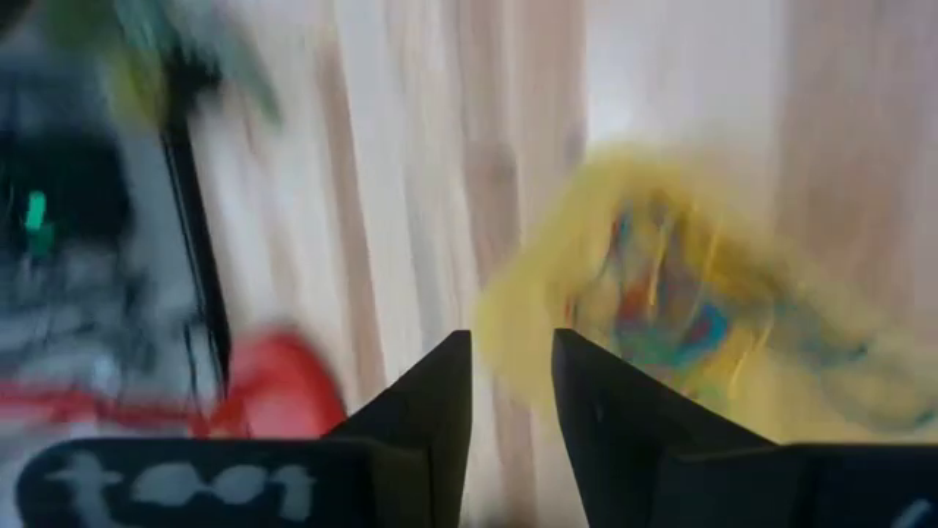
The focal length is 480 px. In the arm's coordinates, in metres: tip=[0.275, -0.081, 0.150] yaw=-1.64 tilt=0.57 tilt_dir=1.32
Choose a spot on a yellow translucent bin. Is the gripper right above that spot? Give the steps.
Yellow translucent bin: at (642, 270)
Spot straight below the gripper: (662, 237)
Error right in the picture ~ -0.009 m
Error up in the picture ~ -0.020 m
Picture right, in the arm's axes = (cos(yaw), sin(yaw)) = (cos(-1.64), sin(-1.64)) = (-0.069, -0.998)
Picture up, in the arm's axes = (-sin(yaw), cos(yaw)) = (0.998, -0.069)
Move = error right * picture right + error up * picture up = -0.009 * (-0.069, -0.998) + (-0.020) * (0.998, -0.069) = (-0.019, 0.010) m
New position = tip + move = (0.275, -0.081) + (-0.019, 0.010) = (0.256, -0.071) m
Length of the move = sqrt((-0.019)**2 + 0.010**2) = 0.021 m
Lined up (within 0.02 m)? 0.021 >= 0.02, so no
